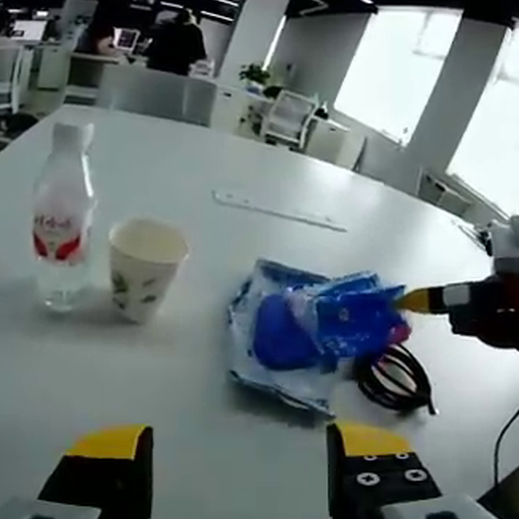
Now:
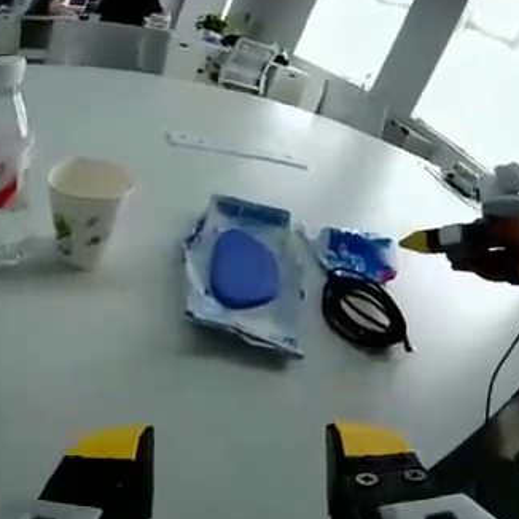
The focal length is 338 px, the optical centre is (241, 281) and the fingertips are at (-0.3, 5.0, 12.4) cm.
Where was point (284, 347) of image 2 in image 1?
[317, 408]
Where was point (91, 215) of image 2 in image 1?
[149, 276]
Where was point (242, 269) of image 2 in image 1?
[283, 332]
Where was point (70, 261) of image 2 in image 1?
[124, 315]
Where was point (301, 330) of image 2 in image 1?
[334, 392]
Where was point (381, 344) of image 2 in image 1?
[407, 408]
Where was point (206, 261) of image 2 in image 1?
[250, 324]
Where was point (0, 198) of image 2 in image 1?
[64, 251]
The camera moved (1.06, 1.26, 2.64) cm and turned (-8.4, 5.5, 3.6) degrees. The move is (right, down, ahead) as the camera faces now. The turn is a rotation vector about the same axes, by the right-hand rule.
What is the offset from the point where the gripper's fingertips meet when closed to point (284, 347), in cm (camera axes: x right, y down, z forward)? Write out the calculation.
Match in image 1: (317, 408)
Lens distortion: small
With the camera's turn undone = (317, 408) rotated by (8.4, -5.5, -3.6) degrees = (287, 349)
Shift in x = 287 − 284 = 3 px, too small to triangulate
Estimated depth ≈ 26.8 cm
Right of the camera ≈ 3.5 cm
Down from the camera ≈ 5.4 cm
From the fingertips = (right, down, depth) − fingertips = (3.5, 5.4, 26.8) − (-0.3, 5.0, 12.4) = (3.8, 0.4, 14.4) cm
Between the fingers? no
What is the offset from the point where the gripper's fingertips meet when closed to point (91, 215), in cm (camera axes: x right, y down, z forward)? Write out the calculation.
Match in image 1: (149, 276)
Lens distortion: too large to triangulate
Estimated depth ≈ 23.6 cm
Right of the camera ≈ -11.4 cm
Down from the camera ≈ -5.0 cm
From the fingertips = (right, down, depth) − fingertips = (-11.4, -5.0, 23.6) − (-0.3, 5.0, 12.4) = (-11.1, -10.0, 11.2) cm
Between the fingers? no
